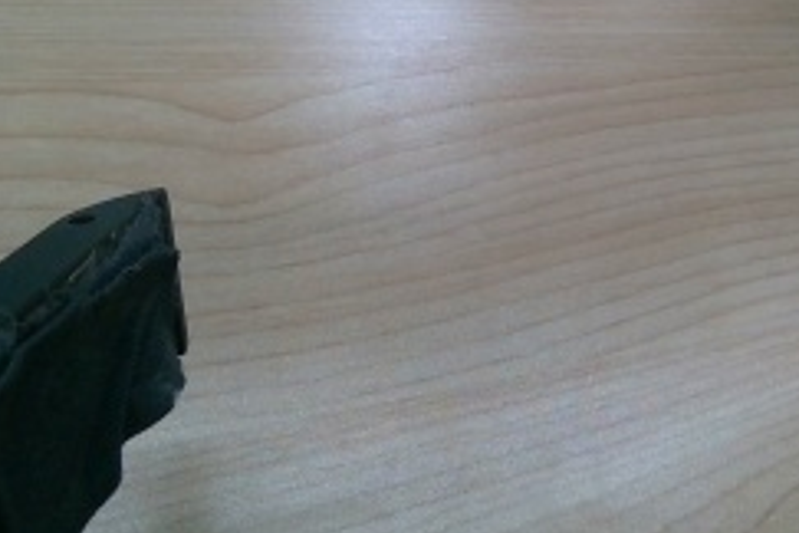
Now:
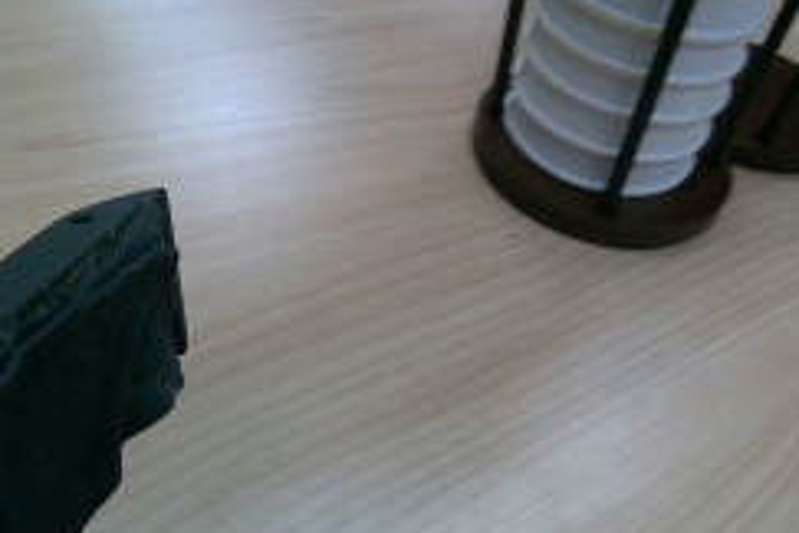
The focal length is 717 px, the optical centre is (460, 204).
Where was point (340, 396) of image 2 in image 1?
[748, 167]
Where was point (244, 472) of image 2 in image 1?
[666, 206]
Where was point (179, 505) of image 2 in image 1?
[608, 216]
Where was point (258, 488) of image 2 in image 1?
[681, 223]
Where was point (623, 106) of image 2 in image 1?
out of view
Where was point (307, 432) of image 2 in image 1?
[722, 189]
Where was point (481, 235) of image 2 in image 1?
out of view
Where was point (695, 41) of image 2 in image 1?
out of view
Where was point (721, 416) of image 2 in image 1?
out of view
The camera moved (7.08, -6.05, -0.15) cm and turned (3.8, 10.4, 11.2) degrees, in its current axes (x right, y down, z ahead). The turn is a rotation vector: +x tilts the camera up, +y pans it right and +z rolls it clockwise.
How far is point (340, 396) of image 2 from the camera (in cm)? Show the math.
Match in image 1: (748, 167)
Lens distortion: small
Without the rotation = (748, 167) rotated by (-3.8, -10.4, -11.2) degrees = (598, 175)
Shift in x = 598 − 340 = 258 px
Pixels from centre = 598 − 460 = 138 px
Depth = (focal length × move right − pixels from centre × move ahead) ÷ shift = (717 × 7.08 − 138 × (-0.15)) ÷ 258 = (5076.36 − (-20.7)) ÷ 258 = 5097.06 ÷ 258 = 19.8 cm
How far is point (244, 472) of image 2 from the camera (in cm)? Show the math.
Match in image 1: (666, 206)
Lens distortion: small
Without the rotation = (666, 206) rotated by (-3.8, -10.4, -11.2) degrees = (533, 226)
Shift in x = 533 − 244 = 289 px
Pixels from centre = 533 − 460 = 73 px
Depth = (focal length × move right − pixels from centre × move ahead) ÷ shift = (717 × 7.08 − 73 × (-0.15)) ÷ 289 = (5076.36 − (-10.95)) ÷ 289 = 5087.31 ÷ 289 = 17.6 cm
